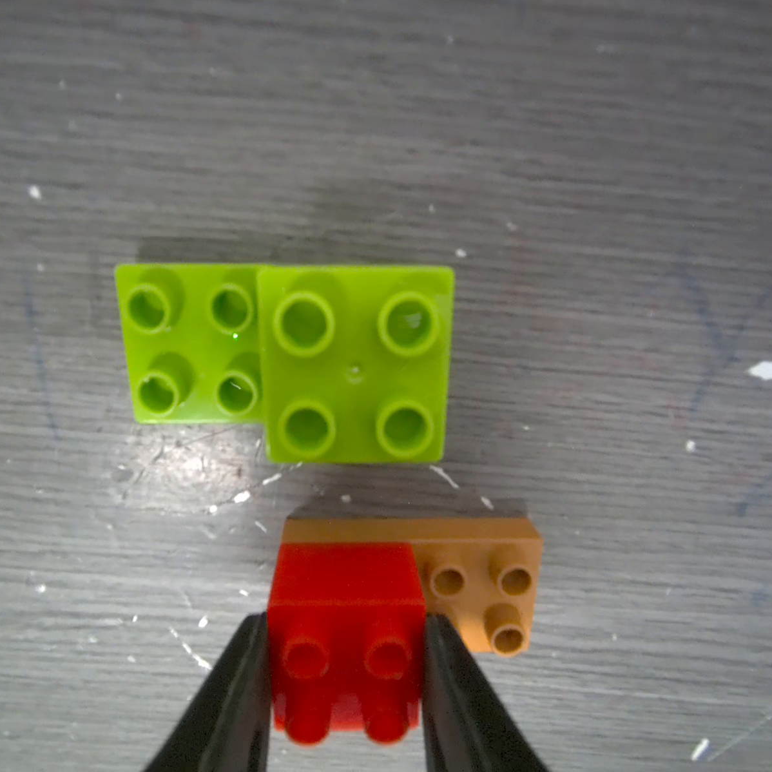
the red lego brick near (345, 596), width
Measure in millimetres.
29 mm
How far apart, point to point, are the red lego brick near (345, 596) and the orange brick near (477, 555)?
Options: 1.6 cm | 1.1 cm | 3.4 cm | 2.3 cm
3.4 cm
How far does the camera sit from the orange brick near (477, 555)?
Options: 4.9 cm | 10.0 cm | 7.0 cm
10.0 cm
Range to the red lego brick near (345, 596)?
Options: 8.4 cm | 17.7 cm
8.4 cm
